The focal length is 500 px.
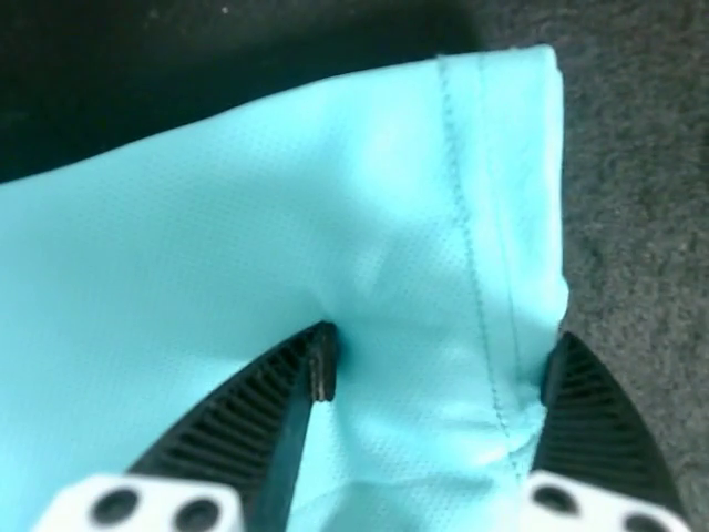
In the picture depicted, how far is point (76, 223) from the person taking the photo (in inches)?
4.99

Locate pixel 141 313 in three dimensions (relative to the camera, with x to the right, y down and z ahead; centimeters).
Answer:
(-5.5, 1.5, 13.4)

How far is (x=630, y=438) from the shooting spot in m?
0.088

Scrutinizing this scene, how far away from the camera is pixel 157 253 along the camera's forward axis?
0.421ft

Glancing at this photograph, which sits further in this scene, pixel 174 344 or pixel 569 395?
pixel 174 344

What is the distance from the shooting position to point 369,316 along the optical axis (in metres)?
0.128

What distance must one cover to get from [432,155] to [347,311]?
0.044m

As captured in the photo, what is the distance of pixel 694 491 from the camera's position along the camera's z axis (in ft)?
0.482

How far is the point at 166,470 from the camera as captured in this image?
0.083 meters

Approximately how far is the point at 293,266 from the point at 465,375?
51 mm

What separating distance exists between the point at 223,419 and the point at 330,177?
0.058 metres

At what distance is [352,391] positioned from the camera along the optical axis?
5.27 inches

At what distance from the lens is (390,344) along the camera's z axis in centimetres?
12.8

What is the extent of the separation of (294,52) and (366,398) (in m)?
0.089

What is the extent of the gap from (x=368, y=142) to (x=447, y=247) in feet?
0.100

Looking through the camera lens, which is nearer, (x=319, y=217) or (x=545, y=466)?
(x=545, y=466)

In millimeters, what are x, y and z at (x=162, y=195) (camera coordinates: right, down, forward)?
(-46, -15, 124)

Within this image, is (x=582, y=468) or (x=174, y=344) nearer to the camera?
(x=582, y=468)

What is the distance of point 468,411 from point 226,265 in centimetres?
7.2

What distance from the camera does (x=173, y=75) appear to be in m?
0.127

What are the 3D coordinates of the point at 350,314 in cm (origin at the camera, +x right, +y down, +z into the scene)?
(0.0, 1.5, 12.9)
